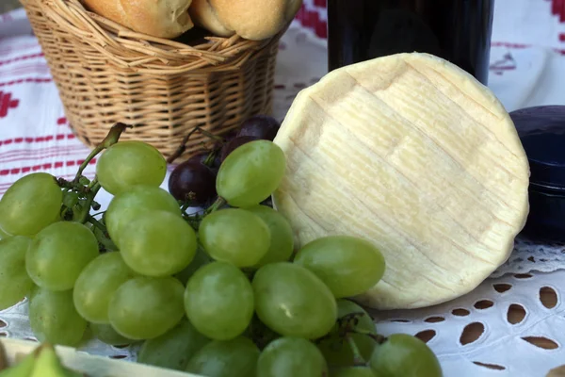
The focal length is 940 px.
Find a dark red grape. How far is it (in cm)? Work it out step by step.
Location: (193, 182)
Opposite edges: (170, 173), (217, 194)
Size in pixels = √((217 - 170)² + (194 - 173)²) = 51 px
Real size ≈ 2.3 cm
Distance = focal length × real size / size in pixels = 940 × 2.3 / 51 = 42.4 cm
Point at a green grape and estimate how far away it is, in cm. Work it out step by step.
Location: (343, 264)
Opposite edges: (298, 253), (383, 273)
Size in pixels = √((383 - 298)² + (273 - 253)²) = 87 px
Real size ≈ 3.2 cm
Distance = focal length × real size / size in pixels = 940 × 3.2 / 87 = 34.6 cm
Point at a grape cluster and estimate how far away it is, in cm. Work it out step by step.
Location: (210, 161)
Opposite edges: (173, 196), (271, 117)
Size in pixels = √((271 - 173)² + (196 - 117)²) = 126 px
Real size ≈ 5.8 cm
Distance = focal length × real size / size in pixels = 940 × 5.8 / 126 = 43.3 cm
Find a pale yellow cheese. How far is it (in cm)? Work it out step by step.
Location: (408, 173)
Opposite edges: (306, 89), (506, 258)
Size in pixels = √((506 - 306)² + (258 - 89)²) = 262 px
Real size ≈ 10.7 cm
Distance = focal length × real size / size in pixels = 940 × 10.7 / 262 = 38.4 cm
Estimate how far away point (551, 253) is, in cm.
40.2
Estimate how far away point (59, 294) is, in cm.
34.8
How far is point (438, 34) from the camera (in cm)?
44.8
